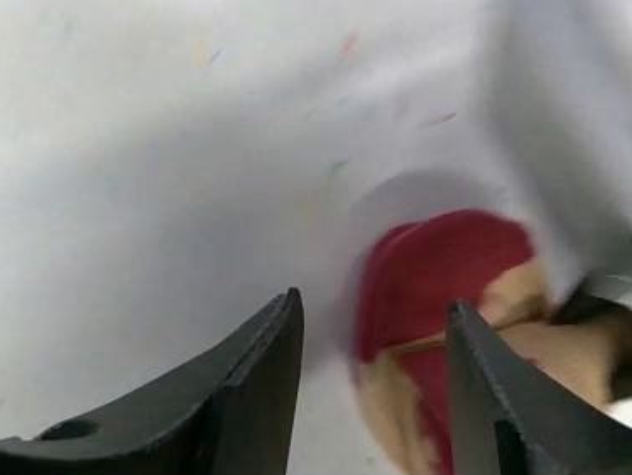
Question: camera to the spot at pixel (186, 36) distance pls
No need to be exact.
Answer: 7 inches

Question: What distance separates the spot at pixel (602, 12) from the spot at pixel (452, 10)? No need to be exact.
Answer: 7 inches

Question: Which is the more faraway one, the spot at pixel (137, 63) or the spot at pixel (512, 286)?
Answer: the spot at pixel (512, 286)

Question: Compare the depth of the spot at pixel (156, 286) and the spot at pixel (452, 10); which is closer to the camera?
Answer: the spot at pixel (156, 286)

